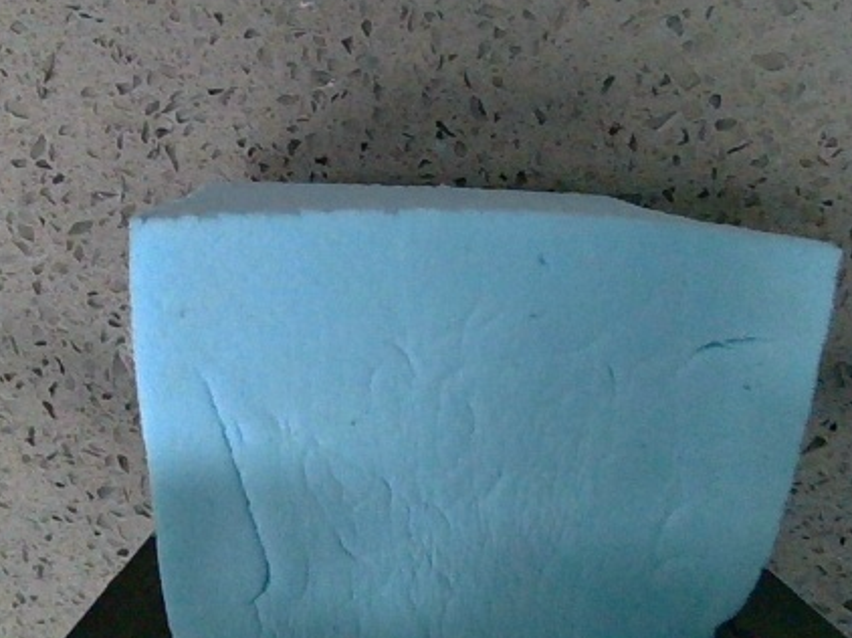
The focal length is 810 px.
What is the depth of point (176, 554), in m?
0.067
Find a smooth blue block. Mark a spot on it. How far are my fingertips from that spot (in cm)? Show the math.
Where the fingertips would meet: at (399, 471), depth ≈ 10.0 cm
Smooth blue block: at (471, 433), depth ≈ 6.5 cm
Forward = object depth - fingertip depth = 6.5 - 10.0 = -3.5 cm
Right of the fingertips ≈ 0.3 cm
Down from the fingertips ≈ -1.1 cm
Straight-line distance = √(forward² + right² + down²) = √((-3.5)² + 0.3² + (-1.1)²) = 3.7 cm
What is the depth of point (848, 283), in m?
0.117
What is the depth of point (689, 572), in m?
0.068
